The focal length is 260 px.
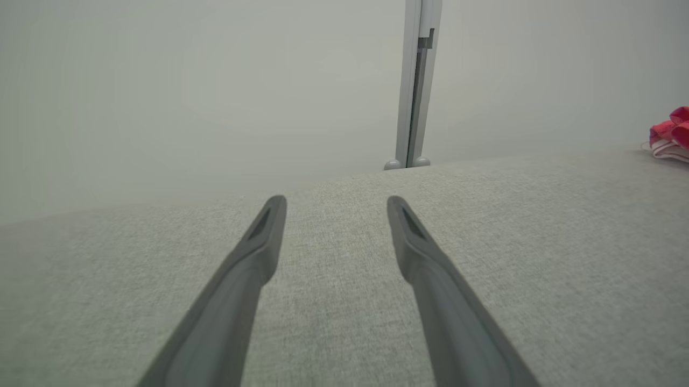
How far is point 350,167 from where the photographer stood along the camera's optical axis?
0.604 meters

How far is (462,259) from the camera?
161 millimetres

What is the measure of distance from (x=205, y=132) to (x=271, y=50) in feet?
0.669

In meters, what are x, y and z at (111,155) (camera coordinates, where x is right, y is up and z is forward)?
(-0.462, 0.062, 0.505)

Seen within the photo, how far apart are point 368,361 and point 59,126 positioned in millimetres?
674

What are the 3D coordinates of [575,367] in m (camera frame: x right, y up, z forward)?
(0.097, -0.076, 0.104)

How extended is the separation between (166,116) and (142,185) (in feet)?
0.549

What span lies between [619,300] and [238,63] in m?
0.550

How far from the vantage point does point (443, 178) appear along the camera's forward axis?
26.8 cm

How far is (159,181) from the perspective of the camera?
54.7cm

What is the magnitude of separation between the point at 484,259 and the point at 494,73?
1.769 ft

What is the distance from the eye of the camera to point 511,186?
0.242m

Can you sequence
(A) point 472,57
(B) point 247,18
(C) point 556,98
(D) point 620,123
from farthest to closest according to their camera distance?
(D) point 620,123 > (C) point 556,98 > (A) point 472,57 > (B) point 247,18

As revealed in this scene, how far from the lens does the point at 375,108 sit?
548 mm

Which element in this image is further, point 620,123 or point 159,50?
point 620,123

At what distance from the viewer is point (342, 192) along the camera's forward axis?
251 mm

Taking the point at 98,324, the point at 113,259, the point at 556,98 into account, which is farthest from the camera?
the point at 556,98

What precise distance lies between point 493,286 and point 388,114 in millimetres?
465

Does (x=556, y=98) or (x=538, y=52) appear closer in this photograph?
(x=538, y=52)

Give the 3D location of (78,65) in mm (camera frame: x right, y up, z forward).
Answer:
(-454, 207, 424)

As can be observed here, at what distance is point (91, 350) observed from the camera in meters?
0.122

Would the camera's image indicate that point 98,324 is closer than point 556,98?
Yes

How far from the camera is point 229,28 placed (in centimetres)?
43.7
